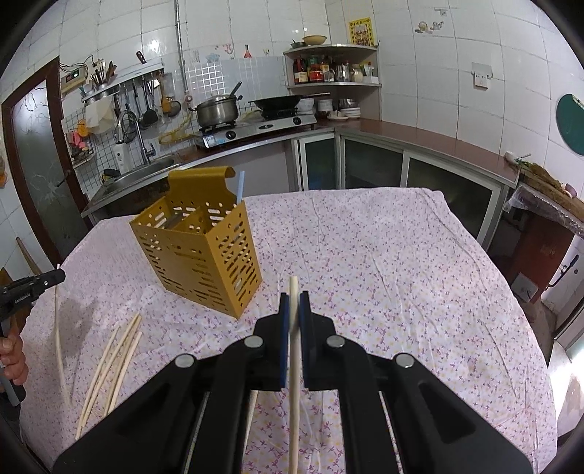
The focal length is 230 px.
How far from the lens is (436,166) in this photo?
83.7 centimetres

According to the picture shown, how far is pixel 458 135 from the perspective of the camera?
1.074m

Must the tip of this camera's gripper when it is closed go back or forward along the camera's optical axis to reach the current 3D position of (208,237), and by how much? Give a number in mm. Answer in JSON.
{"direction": "forward", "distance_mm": 74}

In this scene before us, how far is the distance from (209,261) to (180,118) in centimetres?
150.8

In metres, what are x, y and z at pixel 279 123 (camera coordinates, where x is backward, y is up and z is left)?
(-1.184, 0.676, 0.077)

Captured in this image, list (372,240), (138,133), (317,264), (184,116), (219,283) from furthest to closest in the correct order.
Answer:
(184,116) → (138,133) → (372,240) → (317,264) → (219,283)

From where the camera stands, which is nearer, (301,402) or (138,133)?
(301,402)

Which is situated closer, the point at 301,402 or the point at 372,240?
the point at 301,402

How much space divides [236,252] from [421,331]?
0.240 meters

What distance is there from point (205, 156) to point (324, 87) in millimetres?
1275

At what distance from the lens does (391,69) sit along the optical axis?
4.001 ft

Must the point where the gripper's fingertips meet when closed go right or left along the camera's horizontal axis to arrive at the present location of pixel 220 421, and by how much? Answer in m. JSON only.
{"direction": "left", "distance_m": 0.019}

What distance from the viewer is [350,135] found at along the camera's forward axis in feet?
4.056

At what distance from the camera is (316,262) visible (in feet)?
1.126

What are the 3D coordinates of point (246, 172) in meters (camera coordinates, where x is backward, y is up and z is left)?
(-1.216, 0.379, 0.258)

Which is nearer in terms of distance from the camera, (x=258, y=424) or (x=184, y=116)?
(x=258, y=424)

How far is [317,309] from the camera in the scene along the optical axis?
0.273 meters

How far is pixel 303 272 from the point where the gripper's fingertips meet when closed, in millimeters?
200

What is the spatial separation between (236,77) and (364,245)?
163.8 centimetres

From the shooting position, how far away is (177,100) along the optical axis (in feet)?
3.815

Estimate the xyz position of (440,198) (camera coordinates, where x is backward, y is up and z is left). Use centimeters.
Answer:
(-45.7, 10.0, -36.1)

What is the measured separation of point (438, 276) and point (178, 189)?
0.399m

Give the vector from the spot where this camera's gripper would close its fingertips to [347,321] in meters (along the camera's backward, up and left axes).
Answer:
(-0.122, -0.061, -0.064)

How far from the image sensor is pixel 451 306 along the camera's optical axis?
23.7 centimetres

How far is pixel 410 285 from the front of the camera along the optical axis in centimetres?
27.9

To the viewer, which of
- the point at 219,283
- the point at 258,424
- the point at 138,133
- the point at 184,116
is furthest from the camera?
the point at 184,116

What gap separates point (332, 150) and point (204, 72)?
1.080 metres
